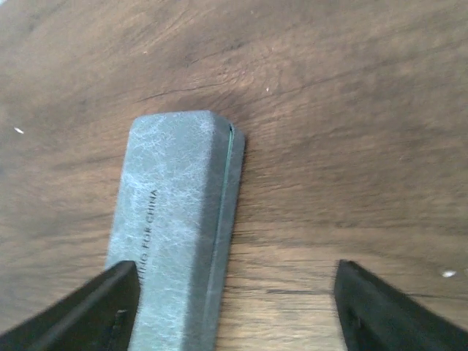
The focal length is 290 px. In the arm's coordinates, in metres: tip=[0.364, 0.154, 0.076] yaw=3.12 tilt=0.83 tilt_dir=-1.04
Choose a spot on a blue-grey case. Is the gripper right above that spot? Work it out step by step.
Blue-grey case: at (178, 199)
Where the gripper would land: (297, 266)
Gap right in the picture ~ -0.052 m
Gap up in the picture ~ 0.034 m
Picture right, in the arm's axes = (cos(yaw), sin(yaw)) = (cos(3.12), sin(3.12)) = (-1.000, 0.022)
Picture up, in the arm's axes = (-sin(yaw), cos(yaw)) = (-0.022, -1.000)
Move = gap right * picture right + gap up * picture up = -0.052 * (-1.000, 0.022) + 0.034 * (-0.022, -1.000) = (0.051, -0.035) m
New position = tip + move = (0.364, 0.154) + (0.051, -0.035) = (0.415, 0.119) m
Distance to move = sqrt(0.051**2 + (-0.035)**2) = 0.062 m
Lined up (within 0.02 m)? 0.062 >= 0.02, so no
